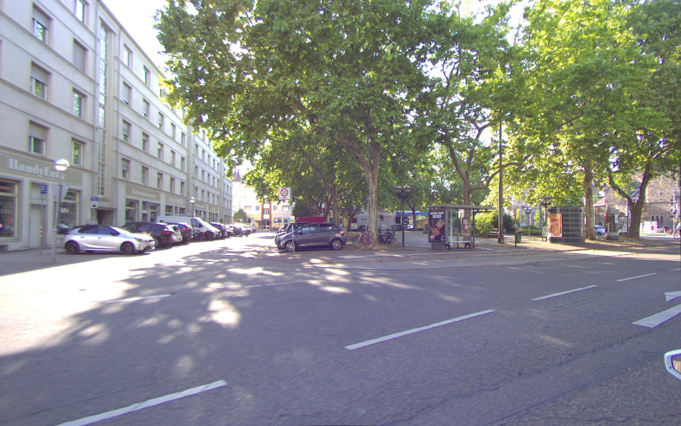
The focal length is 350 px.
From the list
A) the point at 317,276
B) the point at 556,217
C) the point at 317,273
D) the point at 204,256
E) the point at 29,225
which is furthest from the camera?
the point at 556,217

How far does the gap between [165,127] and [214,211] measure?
2848cm

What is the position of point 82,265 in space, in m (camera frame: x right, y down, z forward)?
(-8.79, 1.62, 11.75)

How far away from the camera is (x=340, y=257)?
13637 millimetres

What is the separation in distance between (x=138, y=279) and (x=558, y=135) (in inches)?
1120

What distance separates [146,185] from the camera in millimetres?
33372

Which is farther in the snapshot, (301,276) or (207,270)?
(207,270)

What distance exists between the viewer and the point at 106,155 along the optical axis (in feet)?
86.7

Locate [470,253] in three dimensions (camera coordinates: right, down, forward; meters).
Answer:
(6.35, 1.82, 17.39)

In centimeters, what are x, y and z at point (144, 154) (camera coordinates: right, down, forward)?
(-1875, -554, 3293)

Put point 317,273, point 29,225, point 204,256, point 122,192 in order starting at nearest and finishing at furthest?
point 317,273
point 204,256
point 29,225
point 122,192

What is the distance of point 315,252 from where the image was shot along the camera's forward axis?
15.5 m

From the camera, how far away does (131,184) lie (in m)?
30.2

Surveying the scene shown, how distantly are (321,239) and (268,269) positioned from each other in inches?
349

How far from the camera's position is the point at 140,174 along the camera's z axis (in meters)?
33.4

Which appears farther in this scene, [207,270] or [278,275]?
[207,270]

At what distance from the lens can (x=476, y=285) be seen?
7.91 meters

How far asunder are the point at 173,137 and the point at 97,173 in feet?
55.5

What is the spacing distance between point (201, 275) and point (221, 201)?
64.9 meters

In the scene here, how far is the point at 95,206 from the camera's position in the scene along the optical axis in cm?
2350

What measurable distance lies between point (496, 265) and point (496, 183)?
78.8ft

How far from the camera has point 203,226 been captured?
32104 millimetres

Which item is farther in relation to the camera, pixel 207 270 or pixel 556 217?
pixel 556 217
